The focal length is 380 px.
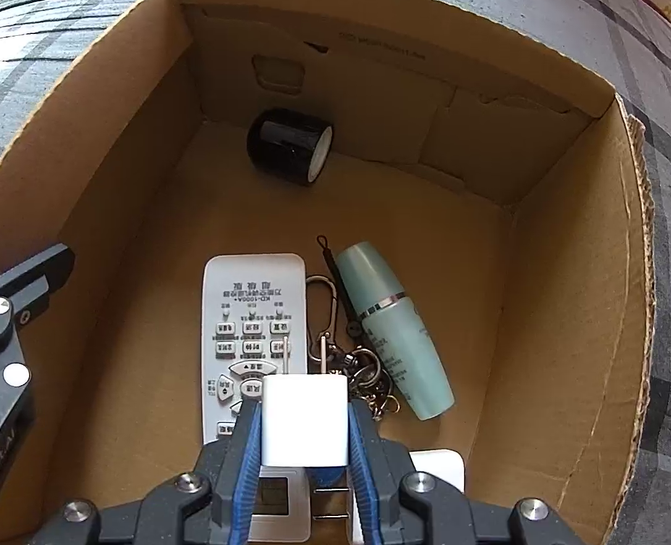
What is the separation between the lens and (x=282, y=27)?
154mm

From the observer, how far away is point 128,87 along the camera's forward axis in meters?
0.133

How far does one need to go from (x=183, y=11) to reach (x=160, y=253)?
0.433ft

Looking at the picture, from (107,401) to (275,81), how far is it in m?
0.193

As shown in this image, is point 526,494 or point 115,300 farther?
point 115,300

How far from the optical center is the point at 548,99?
14.2 centimetres

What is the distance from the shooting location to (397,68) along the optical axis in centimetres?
16.0

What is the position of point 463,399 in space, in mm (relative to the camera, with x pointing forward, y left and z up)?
(181, -67, -64)

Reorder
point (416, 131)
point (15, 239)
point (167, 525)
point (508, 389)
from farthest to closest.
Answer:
1. point (416, 131)
2. point (508, 389)
3. point (15, 239)
4. point (167, 525)

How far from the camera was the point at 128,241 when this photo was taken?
188 mm

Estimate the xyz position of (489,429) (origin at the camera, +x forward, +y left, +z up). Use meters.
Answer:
(0.163, -0.076, -0.074)

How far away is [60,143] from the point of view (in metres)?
0.109

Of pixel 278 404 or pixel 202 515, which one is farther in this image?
pixel 278 404

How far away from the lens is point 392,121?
19.3cm

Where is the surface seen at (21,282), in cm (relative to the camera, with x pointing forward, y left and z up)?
(9.4, 10.3, 0.0)

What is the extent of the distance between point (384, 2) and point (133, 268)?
181 mm

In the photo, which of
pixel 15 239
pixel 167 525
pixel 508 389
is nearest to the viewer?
pixel 167 525

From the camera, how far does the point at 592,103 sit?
12.9 cm

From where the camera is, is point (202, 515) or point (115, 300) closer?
point (202, 515)

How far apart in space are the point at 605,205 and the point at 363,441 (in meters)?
0.128

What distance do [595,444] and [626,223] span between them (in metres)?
0.075

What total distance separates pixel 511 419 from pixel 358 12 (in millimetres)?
189

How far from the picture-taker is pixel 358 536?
5.08 inches
